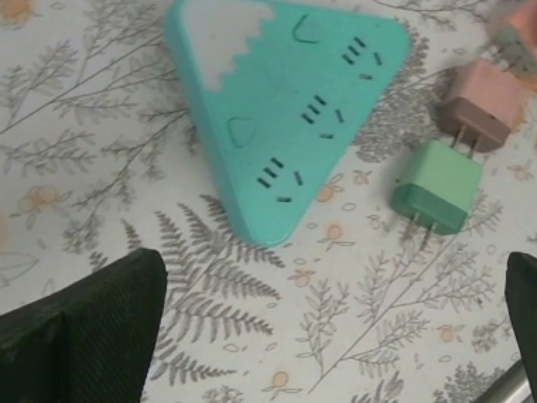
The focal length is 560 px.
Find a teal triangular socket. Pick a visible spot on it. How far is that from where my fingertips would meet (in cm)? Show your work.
Where the fingertips would meet: at (332, 262), depth ≈ 14.9 cm
Teal triangular socket: at (284, 112), depth ≈ 29.0 cm
Forward = object depth - fingertip depth = 29.0 - 14.9 = 14.1 cm
Right of the fingertips ≈ -2.4 cm
Down from the fingertips ≈ -6.0 cm
Distance = sqrt(forward^2 + right^2 + down^2) = sqrt(14.1^2 + (-2.4)^2 + (-6.0)^2) = 15.5 cm
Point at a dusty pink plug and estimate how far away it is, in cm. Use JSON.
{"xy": [484, 106], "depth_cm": 33.8}
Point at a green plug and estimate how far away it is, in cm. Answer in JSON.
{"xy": [431, 184], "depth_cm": 32.2}
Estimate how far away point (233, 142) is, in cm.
27.8
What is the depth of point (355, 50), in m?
0.31
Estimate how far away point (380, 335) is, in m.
0.33
